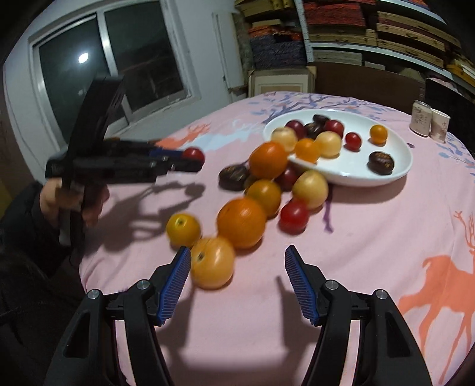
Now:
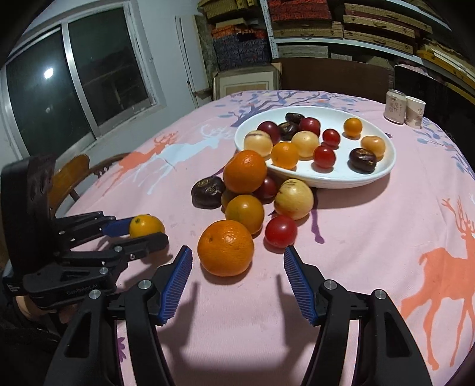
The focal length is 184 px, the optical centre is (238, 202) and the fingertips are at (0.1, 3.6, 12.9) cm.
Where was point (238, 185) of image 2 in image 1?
[260, 171]
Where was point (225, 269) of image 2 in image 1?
[237, 240]
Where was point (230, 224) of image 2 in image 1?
[248, 201]
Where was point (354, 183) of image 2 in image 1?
[368, 181]
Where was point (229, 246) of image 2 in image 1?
[243, 219]
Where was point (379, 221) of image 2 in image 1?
[388, 222]
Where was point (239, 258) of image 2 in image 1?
[251, 232]
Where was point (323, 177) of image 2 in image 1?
[339, 173]
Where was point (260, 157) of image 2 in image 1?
[283, 150]
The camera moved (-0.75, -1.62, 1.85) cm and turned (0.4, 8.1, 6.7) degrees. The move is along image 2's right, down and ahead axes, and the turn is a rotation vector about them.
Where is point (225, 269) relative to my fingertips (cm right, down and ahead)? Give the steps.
Match in image 1: (237, 240)
Lens distortion: too large to triangulate
Estimated depth ≈ 13.0 cm
Right of the camera ≈ -1.0 cm
Down from the camera ≈ 5.0 cm
From the fingertips = (right, down, depth) - fingertips = (-1.0, 5.0, 13.0) - (0.1, 3.6, 12.9) = (-1.1, 1.4, 0.1) cm
Between the fingers? maybe
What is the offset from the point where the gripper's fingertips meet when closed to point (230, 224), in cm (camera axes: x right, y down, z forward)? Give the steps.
Match in image 1: (248, 201)
Lens distortion: small
With the camera's turn undone = (248, 201) rotated by (-0.4, -8.1, -6.7) degrees = (222, 203)
Parallax in y = 203 - 224 = -21 px
Pixels from centre = 203 - 202 = 1 px
Depth = (focal length × move down - pixels from centre × move ahead) / parallax = (184 × (-1.62) - 1 × 1.85) / (-21) = (-298.08 - 1.85) / (-21) = -299.93 / (-21) = 14.3 cm
Right of the camera = (x - centre x) × depth / focal length = (230 - 238) × 14.3 / 184 = -0.6 cm
Down from the camera = (y - centre y) × depth / focal length = (224 - 202) × 14.3 / 184 = 1.7 cm
From the fingertips = (right, down, depth) - fingertips = (-0.6, 1.7, 14.3) - (0.1, 3.6, 12.9) = (-0.7, -1.9, 1.4) cm
Between the fingers? no
